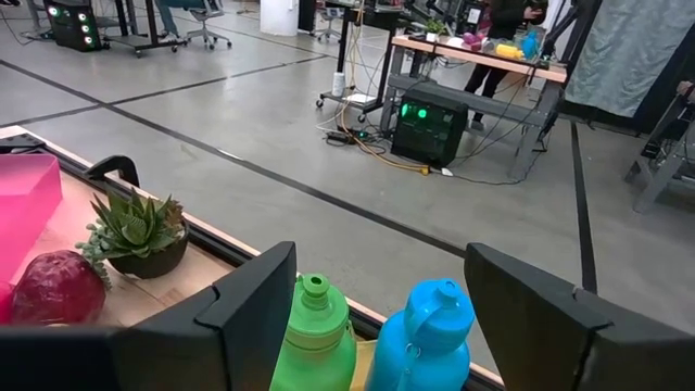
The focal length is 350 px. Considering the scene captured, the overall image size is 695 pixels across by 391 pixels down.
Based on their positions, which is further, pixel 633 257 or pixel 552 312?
pixel 633 257

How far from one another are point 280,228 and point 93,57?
358.4cm

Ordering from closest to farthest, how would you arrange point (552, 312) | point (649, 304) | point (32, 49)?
point (552, 312), point (649, 304), point (32, 49)

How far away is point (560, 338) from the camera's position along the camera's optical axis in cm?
6.6

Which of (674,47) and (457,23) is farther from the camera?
(674,47)

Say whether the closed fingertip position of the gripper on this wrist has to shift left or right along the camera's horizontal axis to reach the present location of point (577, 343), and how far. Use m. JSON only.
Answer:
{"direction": "right", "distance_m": 0.030}

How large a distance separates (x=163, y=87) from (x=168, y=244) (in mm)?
3591

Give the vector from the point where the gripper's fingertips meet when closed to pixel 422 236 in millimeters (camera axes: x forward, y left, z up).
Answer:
(1949, -426, -206)

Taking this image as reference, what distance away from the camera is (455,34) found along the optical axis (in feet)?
9.94

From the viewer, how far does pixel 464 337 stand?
25.0 cm

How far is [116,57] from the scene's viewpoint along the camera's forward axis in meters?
4.00

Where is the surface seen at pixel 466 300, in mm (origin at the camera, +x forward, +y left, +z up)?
(256, -86, -75)

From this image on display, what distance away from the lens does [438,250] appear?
6.470 feet

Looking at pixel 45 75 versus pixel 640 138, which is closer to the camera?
pixel 45 75

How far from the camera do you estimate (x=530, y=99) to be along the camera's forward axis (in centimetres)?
280.6

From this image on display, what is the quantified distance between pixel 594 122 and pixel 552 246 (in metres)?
3.37

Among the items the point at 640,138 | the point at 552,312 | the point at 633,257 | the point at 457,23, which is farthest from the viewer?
the point at 640,138

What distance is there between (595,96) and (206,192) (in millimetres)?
4725

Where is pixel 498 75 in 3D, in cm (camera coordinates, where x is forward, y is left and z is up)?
(276.0, -118.6, 95.7)

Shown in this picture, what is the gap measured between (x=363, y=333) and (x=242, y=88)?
12.160 ft

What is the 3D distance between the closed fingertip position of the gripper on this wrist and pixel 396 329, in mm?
191

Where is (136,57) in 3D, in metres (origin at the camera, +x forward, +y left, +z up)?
(4.111, 2.478, 1.647)

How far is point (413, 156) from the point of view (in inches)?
115.49

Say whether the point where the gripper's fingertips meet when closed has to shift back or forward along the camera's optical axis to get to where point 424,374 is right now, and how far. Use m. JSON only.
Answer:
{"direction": "forward", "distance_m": 0.149}

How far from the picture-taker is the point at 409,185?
2534 millimetres

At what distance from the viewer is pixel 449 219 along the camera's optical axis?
7.359ft

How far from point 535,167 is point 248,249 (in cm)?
320.7
